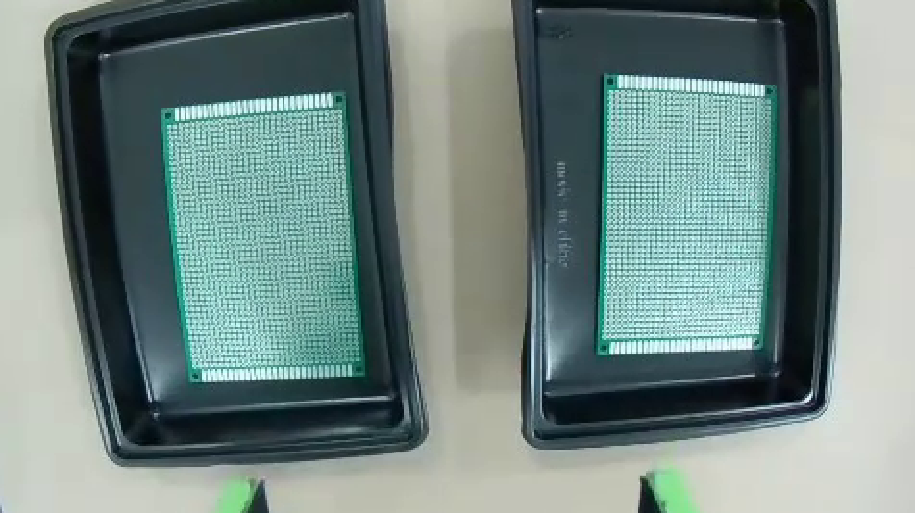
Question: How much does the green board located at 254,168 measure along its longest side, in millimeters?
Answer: Approximately 119mm

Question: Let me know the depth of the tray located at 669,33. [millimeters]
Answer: Approximately 270mm

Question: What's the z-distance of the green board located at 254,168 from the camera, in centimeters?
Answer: Approximately 28cm

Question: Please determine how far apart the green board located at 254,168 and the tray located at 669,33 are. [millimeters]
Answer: Approximately 183mm

